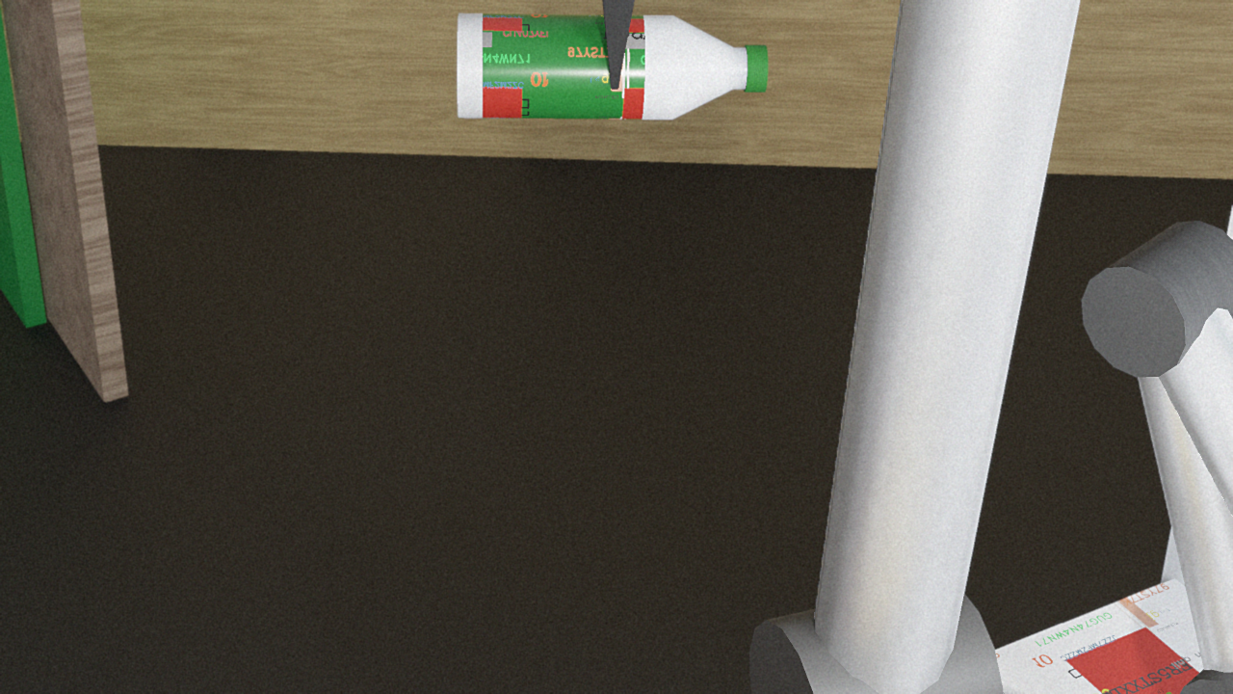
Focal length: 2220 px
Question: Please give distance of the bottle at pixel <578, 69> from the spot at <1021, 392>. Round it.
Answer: approximately 2.2 m

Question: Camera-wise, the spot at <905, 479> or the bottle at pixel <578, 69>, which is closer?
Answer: the spot at <905, 479>

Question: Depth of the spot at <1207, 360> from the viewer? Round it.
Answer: approximately 1.1 m

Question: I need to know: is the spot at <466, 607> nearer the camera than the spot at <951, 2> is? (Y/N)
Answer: N

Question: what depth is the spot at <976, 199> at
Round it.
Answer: approximately 0.9 m

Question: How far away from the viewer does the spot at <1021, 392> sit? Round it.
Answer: approximately 3.4 m

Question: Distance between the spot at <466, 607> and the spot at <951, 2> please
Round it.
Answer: approximately 2.2 m

